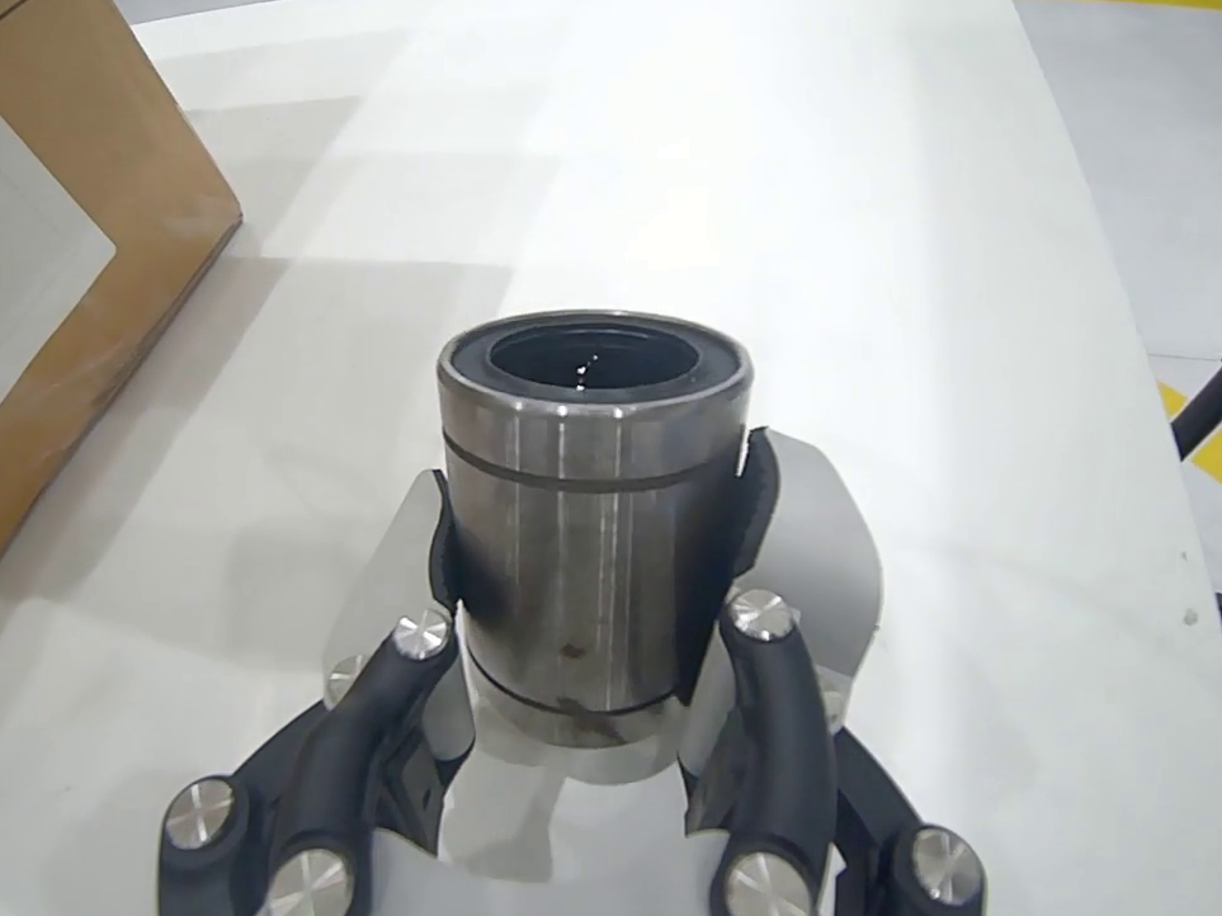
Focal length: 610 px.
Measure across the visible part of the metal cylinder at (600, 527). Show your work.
Physical span ≈ 4.6 cm
Edges: (456, 527), (730, 527)
Span in the image = 730 - 456 = 274 px
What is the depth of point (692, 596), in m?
0.10
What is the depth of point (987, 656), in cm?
13.1
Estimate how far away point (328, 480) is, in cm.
18.5
